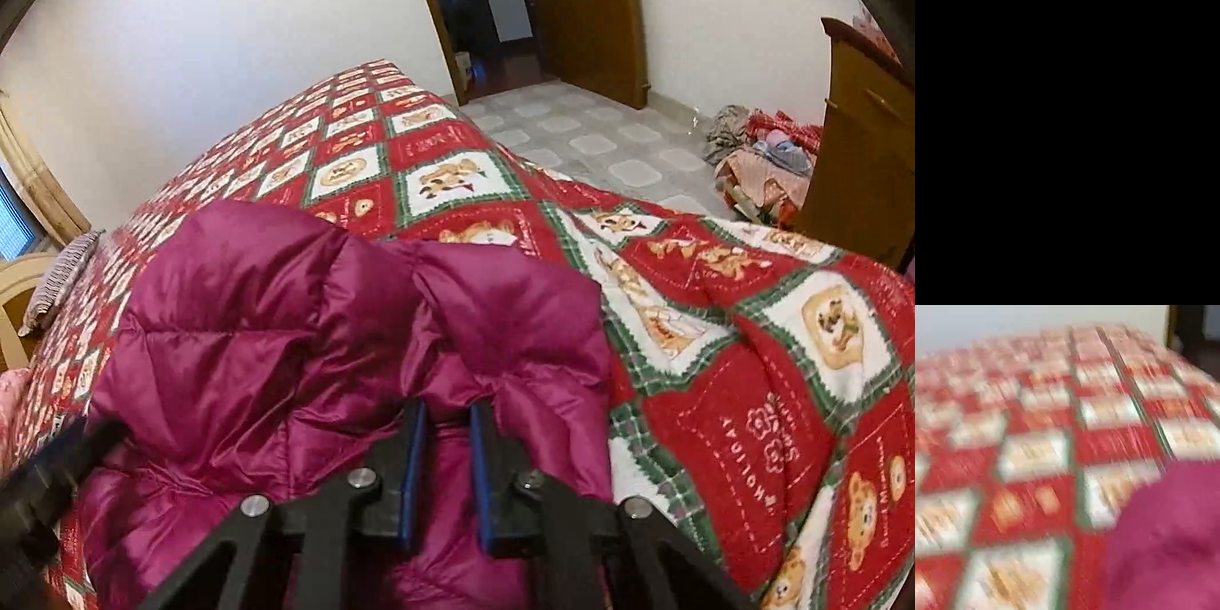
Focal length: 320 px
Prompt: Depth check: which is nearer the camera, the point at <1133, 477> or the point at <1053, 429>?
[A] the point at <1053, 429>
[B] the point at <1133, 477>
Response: B

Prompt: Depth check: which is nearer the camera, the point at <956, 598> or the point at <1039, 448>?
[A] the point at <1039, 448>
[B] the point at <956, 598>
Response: B

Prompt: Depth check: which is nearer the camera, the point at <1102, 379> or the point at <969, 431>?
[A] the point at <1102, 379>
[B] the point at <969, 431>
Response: B

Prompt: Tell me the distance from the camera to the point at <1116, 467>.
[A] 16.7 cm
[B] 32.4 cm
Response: B

